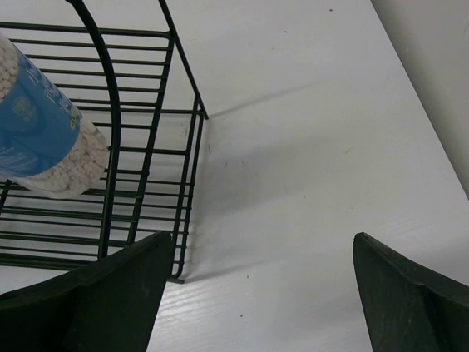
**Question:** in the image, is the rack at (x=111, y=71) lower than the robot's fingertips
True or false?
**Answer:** false

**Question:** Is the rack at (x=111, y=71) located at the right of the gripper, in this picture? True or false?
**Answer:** false

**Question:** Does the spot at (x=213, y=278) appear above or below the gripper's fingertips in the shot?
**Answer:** below

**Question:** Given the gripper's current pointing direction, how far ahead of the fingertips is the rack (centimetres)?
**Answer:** 8.2 cm

